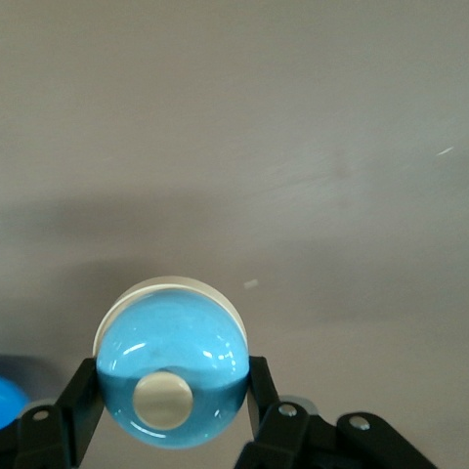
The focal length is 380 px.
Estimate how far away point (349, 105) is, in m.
0.27
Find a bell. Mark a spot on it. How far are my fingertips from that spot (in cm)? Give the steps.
Where the fingertips would meet: pixel (173, 373), depth ~ 16.4 cm
Bell: pixel (172, 373), depth ~ 12.4 cm
Forward = object depth - fingertip depth = 12.4 - 16.4 = -4.0 cm
Right of the fingertips ~ 0.2 cm
Down from the fingertips ~ -1.5 cm
Total distance = sqrt(forward**2 + right**2 + down**2) = sqrt((-4.0)**2 + 0.2**2 + (-1.5)**2) = 4.3 cm
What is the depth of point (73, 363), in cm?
28.6
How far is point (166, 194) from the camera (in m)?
0.27
